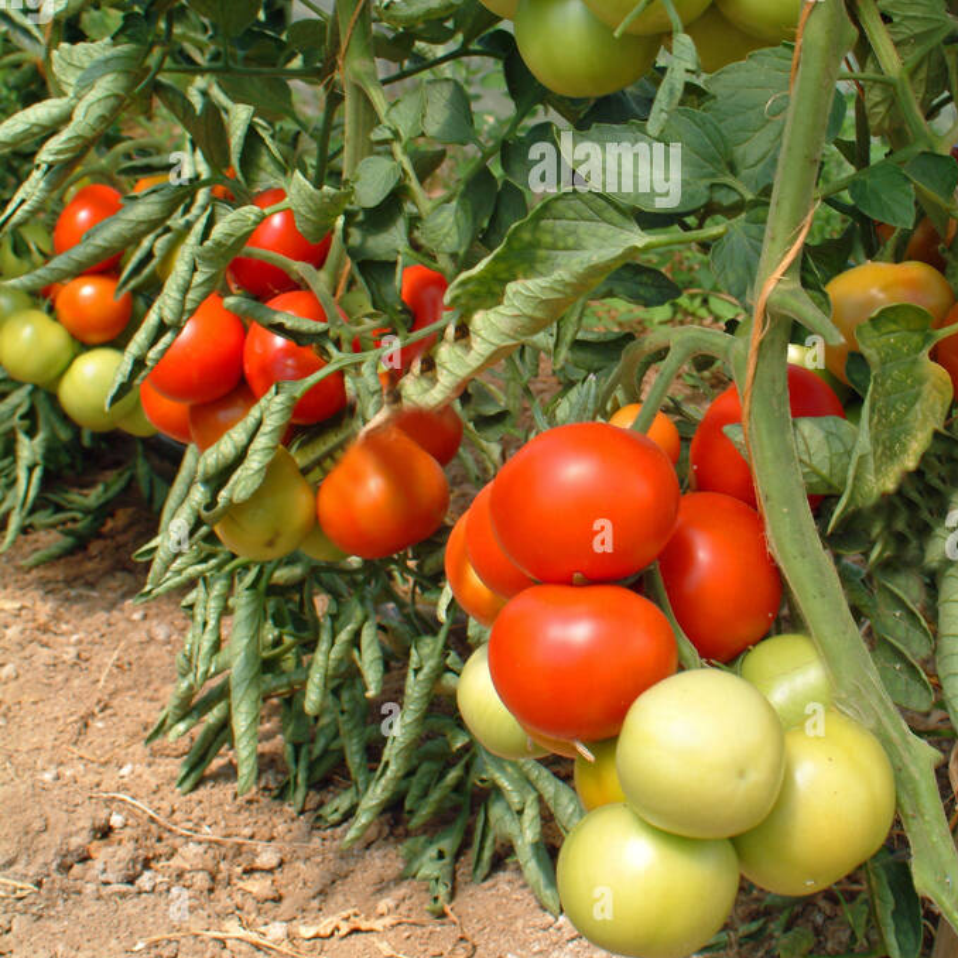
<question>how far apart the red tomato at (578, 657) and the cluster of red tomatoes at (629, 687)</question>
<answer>2.3 cm.</answer>
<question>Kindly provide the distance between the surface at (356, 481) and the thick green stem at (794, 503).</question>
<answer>30.6 cm.</answer>
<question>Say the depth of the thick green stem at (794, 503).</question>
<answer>77.0 cm.</answer>
